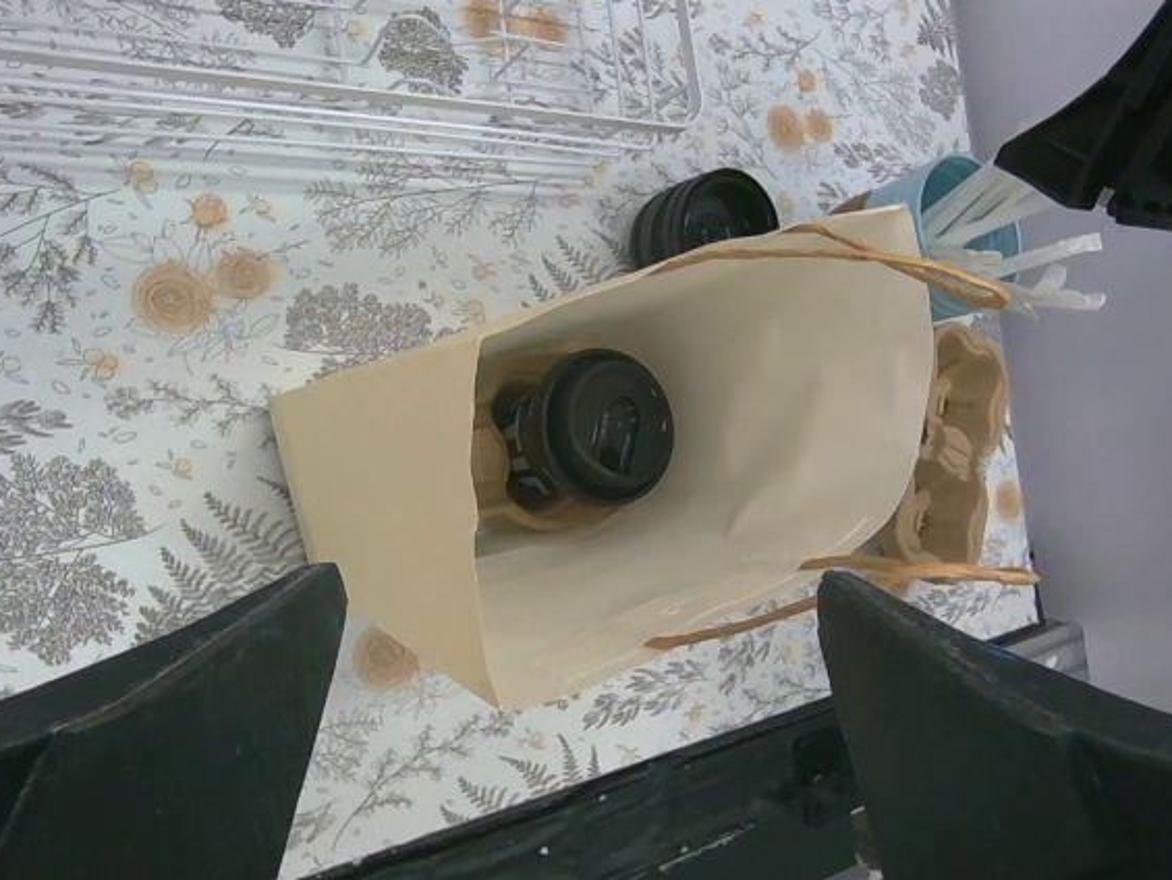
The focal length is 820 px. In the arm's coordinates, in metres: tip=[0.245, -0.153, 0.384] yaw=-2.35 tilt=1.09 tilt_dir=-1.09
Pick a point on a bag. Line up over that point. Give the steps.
Bag: at (789, 351)
Where the gripper would land: (261, 588)
Error right in the image ≈ 0.208 m
Error up in the image ≈ 0.117 m
Image right, in the arm's axes = (cos(yaw), sin(yaw)) = (cos(-2.35), sin(-2.35)) = (-0.703, -0.711)
Image up, in the arm's axes = (-sin(yaw), cos(yaw)) = (0.711, -0.703)
Move = error right × image right + error up × image up = 0.208 × (-0.703, -0.711) + 0.117 × (0.711, -0.703) = (-0.063, -0.230) m
New position = tip + move = (0.245, -0.153) + (-0.063, -0.230) = (0.182, -0.383) m
Distance to move = √((-0.063)² + (-0.230)²) = 0.238 m
Lined up before moving (within 0.02 m)? 0.238 ≥ 0.02, so no
